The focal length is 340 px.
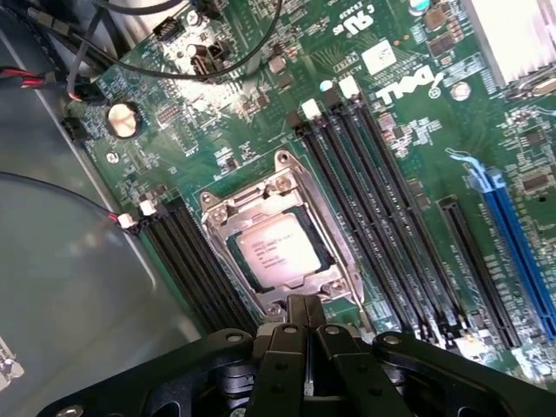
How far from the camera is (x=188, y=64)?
193 mm

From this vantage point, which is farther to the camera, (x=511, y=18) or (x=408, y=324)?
(x=408, y=324)

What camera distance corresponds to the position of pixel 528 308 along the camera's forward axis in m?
0.185

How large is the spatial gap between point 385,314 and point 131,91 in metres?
0.206

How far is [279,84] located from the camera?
0.182 meters

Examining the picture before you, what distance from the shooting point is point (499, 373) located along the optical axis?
0.273ft

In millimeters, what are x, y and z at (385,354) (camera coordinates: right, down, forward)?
(31, 41, 98)

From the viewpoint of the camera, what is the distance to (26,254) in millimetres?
173

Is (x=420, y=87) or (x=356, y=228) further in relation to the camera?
(x=356, y=228)

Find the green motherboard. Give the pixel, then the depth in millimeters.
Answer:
(408, 96), 169 millimeters

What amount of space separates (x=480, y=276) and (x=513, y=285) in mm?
23

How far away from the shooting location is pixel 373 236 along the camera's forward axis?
191mm

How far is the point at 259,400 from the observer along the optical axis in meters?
0.073

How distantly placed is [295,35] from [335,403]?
6.49 inches

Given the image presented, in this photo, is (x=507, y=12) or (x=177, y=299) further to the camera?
(x=177, y=299)

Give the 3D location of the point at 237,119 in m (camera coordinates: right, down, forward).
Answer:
(-0.023, -0.053, 0.195)

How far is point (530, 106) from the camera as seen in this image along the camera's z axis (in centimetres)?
15.7

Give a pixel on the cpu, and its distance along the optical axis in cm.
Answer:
(278, 248), 20.4 cm

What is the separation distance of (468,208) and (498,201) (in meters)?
0.016
